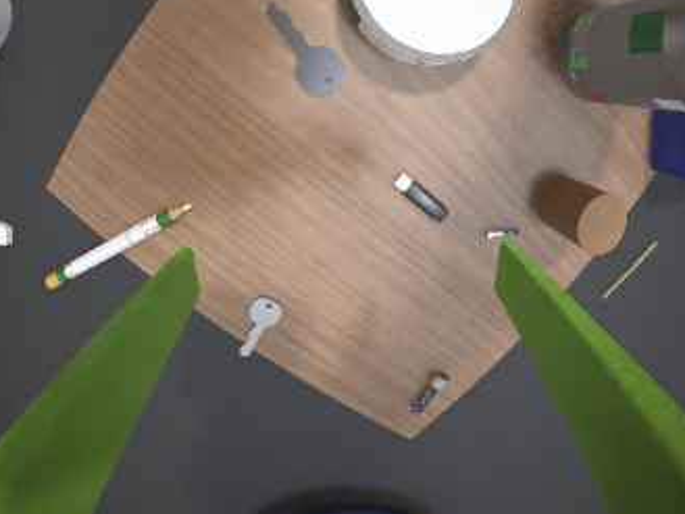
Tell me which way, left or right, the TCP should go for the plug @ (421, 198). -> Confirmed: right.
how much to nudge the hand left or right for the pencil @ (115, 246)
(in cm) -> 13.8 cm left or so.
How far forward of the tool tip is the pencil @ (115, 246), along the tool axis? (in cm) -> 10.9 cm in the pointing direction.
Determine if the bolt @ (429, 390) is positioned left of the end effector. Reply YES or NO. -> NO
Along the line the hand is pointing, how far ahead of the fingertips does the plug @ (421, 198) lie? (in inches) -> Around 4.7 in forward.
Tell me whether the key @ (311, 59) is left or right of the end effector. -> Easy: left.
